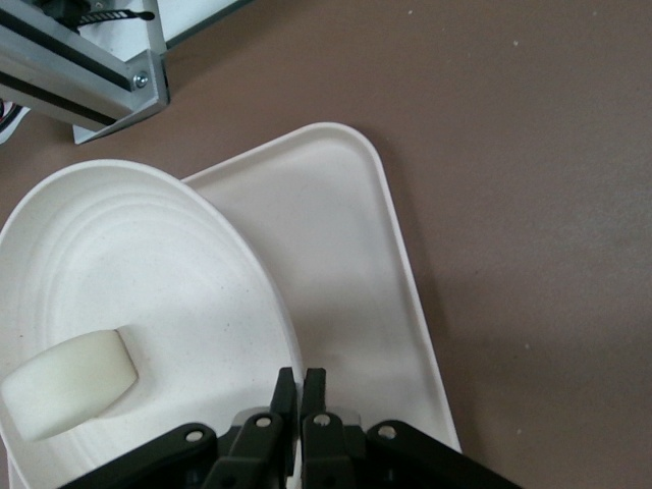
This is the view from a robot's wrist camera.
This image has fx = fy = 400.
(1) Which has the larger distance to the camera, pixel (191, 124) or the plate near (132, 276)?
Solution: pixel (191, 124)
(2) Between the tray near (346, 264) and the bun near (68, 386), how far is it?
Solution: 14.2 centimeters
(3) The tray near (346, 264) — depth?
Solution: 20.6 centimeters
(4) Can you tell if pixel (350, 23) is closer to the camera than the bun near (68, 386)?
Solution: no
